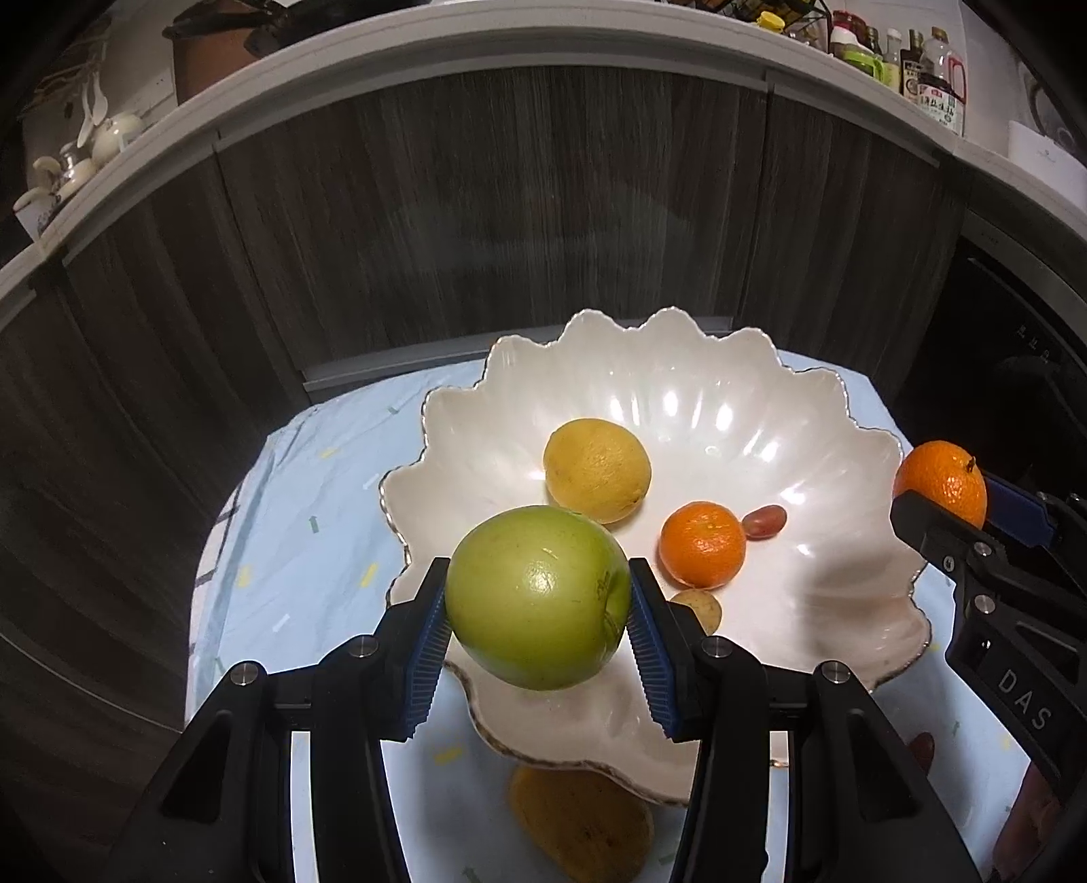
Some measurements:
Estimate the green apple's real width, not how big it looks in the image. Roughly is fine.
4 centimetres

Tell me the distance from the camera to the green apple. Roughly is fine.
8 centimetres

